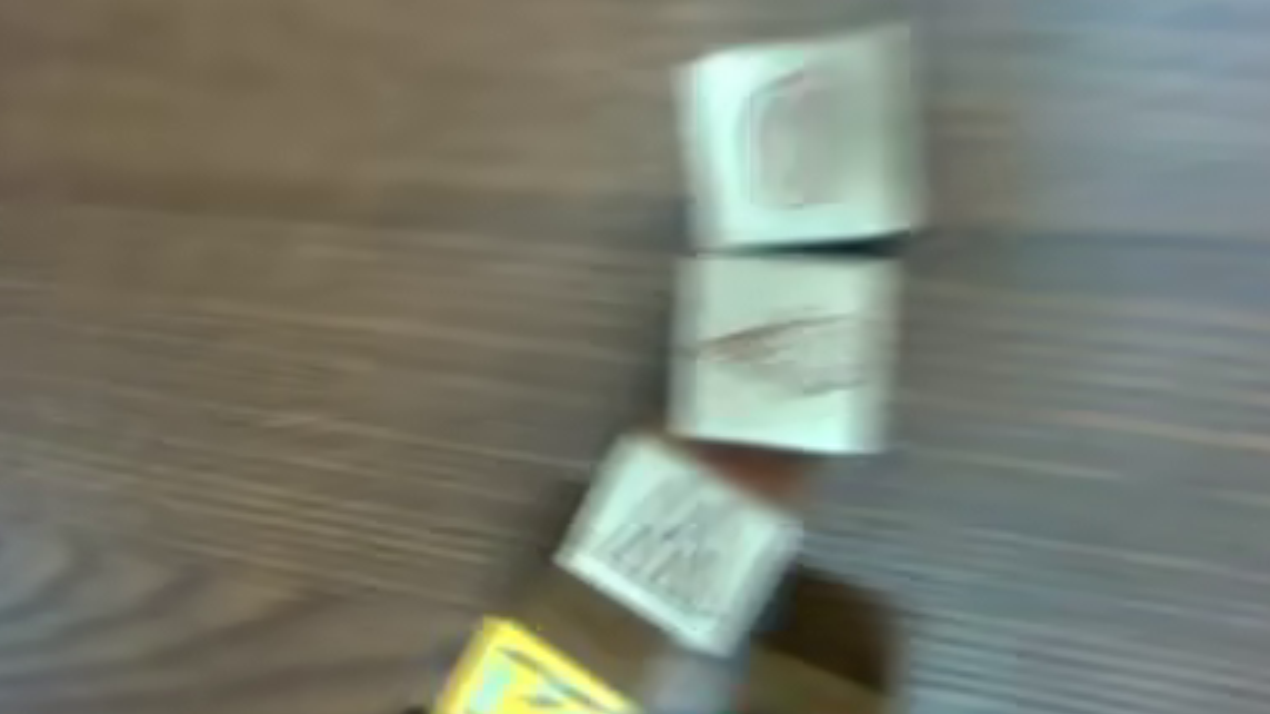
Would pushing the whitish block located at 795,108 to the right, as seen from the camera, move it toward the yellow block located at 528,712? No.
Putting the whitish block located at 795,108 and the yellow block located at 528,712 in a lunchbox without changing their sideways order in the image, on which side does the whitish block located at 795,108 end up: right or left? Right.
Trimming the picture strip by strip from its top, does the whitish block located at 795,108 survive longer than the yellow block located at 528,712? No.
